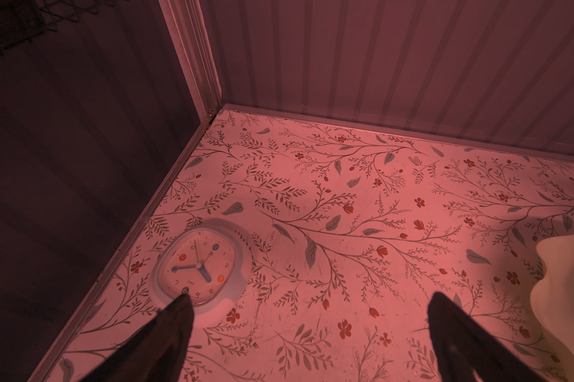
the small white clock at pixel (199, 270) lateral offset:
12.2 cm to the left
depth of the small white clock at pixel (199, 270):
26.8 cm
